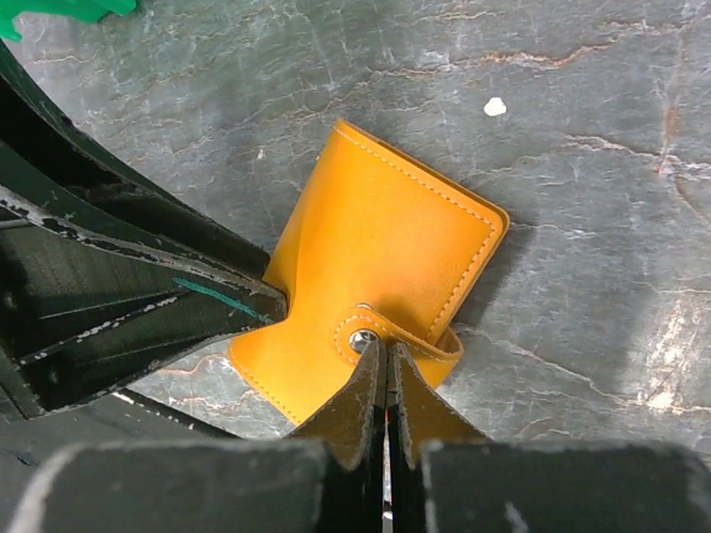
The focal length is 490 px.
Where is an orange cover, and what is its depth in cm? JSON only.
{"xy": [385, 246], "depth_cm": 15.9}
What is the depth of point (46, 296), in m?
0.134
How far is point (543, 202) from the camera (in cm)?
15.9
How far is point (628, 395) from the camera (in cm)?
15.1
